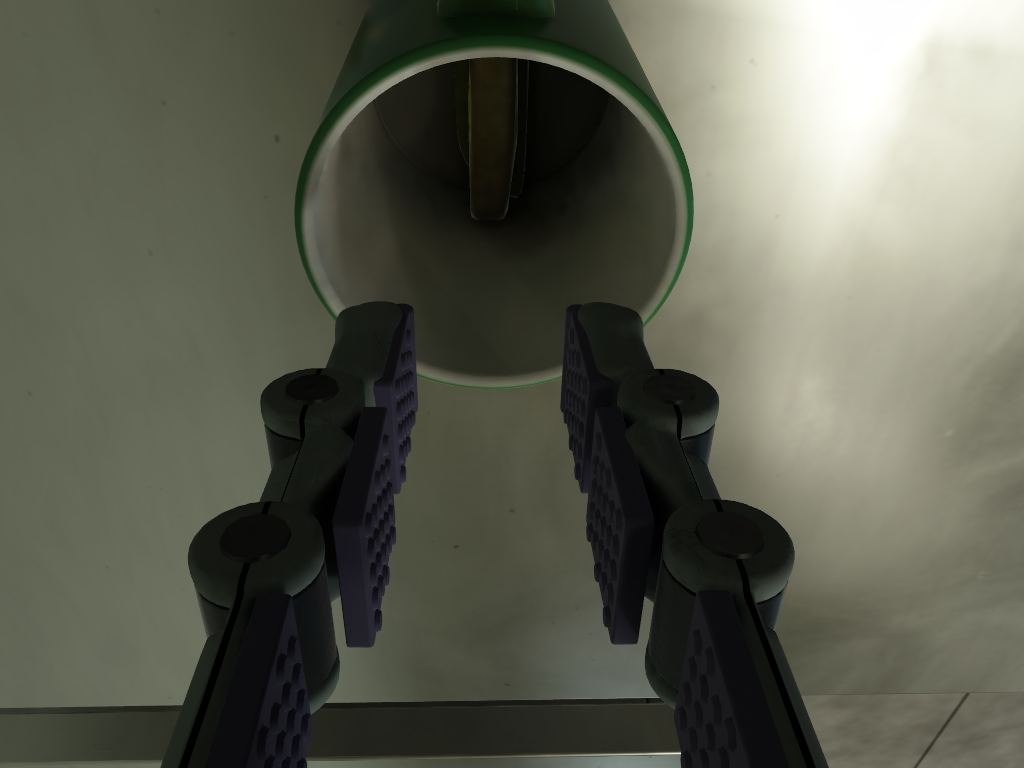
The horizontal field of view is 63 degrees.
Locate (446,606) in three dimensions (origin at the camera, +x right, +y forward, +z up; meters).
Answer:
(-0.032, 0.406, -0.109)

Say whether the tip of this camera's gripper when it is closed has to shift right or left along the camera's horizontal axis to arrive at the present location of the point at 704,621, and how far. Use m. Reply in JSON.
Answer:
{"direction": "right", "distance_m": 0.024}

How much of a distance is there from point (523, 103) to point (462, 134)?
0.063ft

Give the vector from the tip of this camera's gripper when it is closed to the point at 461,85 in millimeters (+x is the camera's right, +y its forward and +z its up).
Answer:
(-10, 85, 85)

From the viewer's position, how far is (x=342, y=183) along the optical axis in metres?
0.194

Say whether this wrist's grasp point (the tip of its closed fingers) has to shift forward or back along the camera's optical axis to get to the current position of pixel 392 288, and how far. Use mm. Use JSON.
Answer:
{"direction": "forward", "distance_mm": 61}

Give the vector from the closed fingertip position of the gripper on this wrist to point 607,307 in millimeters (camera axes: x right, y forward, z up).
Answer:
(20, 7, 18)

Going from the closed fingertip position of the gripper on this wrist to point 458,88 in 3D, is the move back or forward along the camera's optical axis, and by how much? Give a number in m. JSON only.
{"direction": "forward", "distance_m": 0.085}

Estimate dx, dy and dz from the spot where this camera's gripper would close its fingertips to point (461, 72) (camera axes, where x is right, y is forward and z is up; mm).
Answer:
(-10, 82, 88)

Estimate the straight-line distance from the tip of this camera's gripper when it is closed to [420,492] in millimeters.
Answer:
221

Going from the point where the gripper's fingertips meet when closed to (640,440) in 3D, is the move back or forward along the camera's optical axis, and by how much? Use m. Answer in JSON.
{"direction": "back", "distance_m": 0.027}

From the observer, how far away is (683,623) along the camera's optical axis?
0.096 meters

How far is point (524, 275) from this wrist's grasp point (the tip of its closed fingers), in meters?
0.088

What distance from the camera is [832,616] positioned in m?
0.422

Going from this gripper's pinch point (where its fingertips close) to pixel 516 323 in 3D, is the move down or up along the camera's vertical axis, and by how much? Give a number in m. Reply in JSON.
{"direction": "up", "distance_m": 0.019}

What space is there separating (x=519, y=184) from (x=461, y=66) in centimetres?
3.8

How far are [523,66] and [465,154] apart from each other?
0.098 feet

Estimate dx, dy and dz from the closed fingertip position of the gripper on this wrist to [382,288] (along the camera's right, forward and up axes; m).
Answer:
(-0.027, 0.057, 0.027)

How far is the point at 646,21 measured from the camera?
233 millimetres

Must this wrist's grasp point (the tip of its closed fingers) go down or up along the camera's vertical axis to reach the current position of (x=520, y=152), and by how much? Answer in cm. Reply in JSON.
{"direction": "up", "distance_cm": 7.0}
